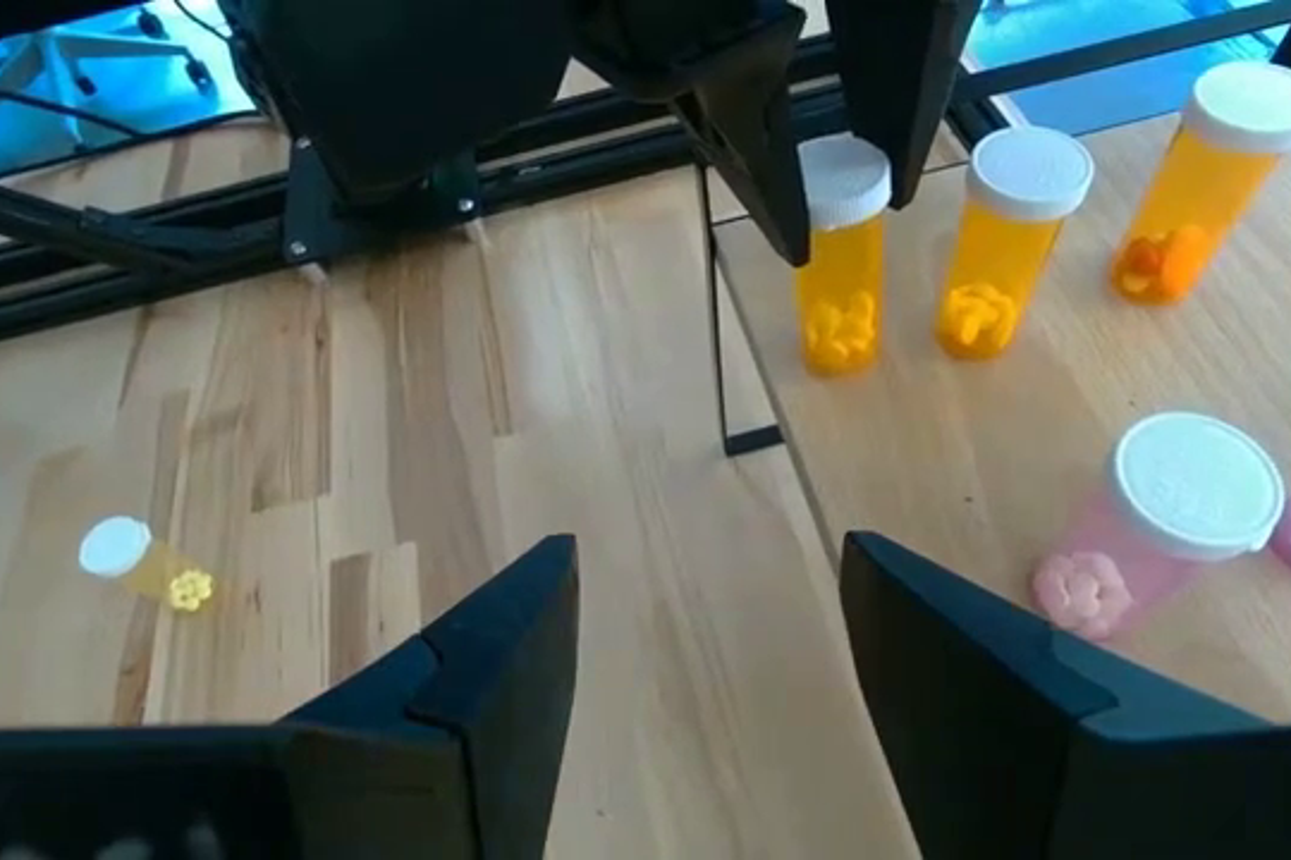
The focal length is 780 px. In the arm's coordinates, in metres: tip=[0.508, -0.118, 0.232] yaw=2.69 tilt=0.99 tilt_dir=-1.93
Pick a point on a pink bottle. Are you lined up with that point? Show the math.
Pink bottle: at (1184, 510)
Spot straight below the gripper: (757, 830)
Gap right in the picture ≈ 0.078 m
Gap up in the picture ≈ 0.017 m
Picture right, in the arm's axes = (cos(yaw), sin(yaw)) = (cos(2.69), sin(2.69)) = (-0.900, 0.436)
Picture up, in the arm's axes = (-sin(yaw), cos(yaw)) = (-0.436, -0.900)
Move = gap right × picture right + gap up × picture up = 0.078 × (-0.900, 0.436) + 0.017 × (-0.436, -0.900) = (-0.078, 0.019) m
Goal = tip + move = (0.508, -0.118) + (-0.078, 0.019) = (0.430, -0.099) m
Distance to move = √((-0.078)² + 0.019²) = 0.080 m
Lined up (within 0.02 m)? 0.080 ≥ 0.02, so no
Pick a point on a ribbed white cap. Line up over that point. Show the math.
Ribbed white cap: at (849, 177)
Spot straight below the gripper: (757, 830)
Gap right in the picture ≈ 0.035 m
Gap up in the picture ≈ 0.108 m
Picture right, in the arm's axes = (cos(yaw), sin(yaw)) = (cos(2.69), sin(2.69)) = (-0.900, 0.436)
Picture up, in the arm's axes = (-sin(yaw), cos(yaw)) = (-0.436, -0.900)
Move = gap right × picture right + gap up × picture up = 0.035 × (-0.900, 0.436) + 0.108 × (-0.436, -0.900) = (-0.079, -0.082) m
Goal = tip + move = (0.508, -0.118) + (-0.079, -0.082) = (0.429, -0.200) m
Distance to move = √((-0.079)² + (-0.082)²) = 0.114 m
Lined up already (within 0.02 m)? 0.114 ≥ 0.02, so no
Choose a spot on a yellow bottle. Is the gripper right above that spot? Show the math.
Yellow bottle: at (1251, 111)
Spot straight below the gripper: (757, 830)
Gap right in the picture ≈ 0.130 m
Gap up in the picture ≈ 0.119 m
Picture right, in the arm's axes = (cos(yaw), sin(yaw)) = (cos(2.69), sin(2.69)) = (-0.900, 0.436)
Picture up, in the arm's axes = (-sin(yaw), cos(yaw)) = (-0.436, -0.900)
Move = gap right × picture right + gap up × picture up = 0.130 × (-0.900, 0.436) + 0.119 × (-0.436, -0.900) = (-0.169, -0.050) m
Goal = tip + move = (0.508, -0.118) + (-0.169, -0.050) = (0.339, -0.168) m
Distance to move = √((-0.169)² + (-0.050)²) = 0.176 m
Lined up (within 0.02 m)? 0.176 ≥ 0.02, so no
